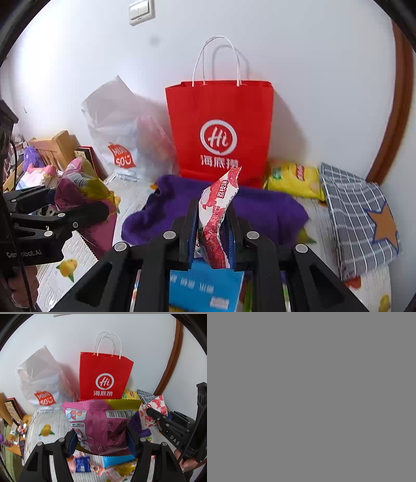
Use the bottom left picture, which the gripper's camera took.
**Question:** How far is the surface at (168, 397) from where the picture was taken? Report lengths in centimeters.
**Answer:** Depth: 52.5 centimetres.

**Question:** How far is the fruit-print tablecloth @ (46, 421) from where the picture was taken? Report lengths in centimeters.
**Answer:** Depth: 31.3 centimetres.

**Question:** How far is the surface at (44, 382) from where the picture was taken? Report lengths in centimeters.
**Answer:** Depth: 22.5 centimetres.

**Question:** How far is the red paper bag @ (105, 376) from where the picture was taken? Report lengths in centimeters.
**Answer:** Depth: 33.1 centimetres.

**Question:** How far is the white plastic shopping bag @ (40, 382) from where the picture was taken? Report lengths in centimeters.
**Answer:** Depth: 21.3 centimetres.

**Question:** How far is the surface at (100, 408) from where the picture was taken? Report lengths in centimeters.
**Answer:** Depth: 9.1 centimetres.

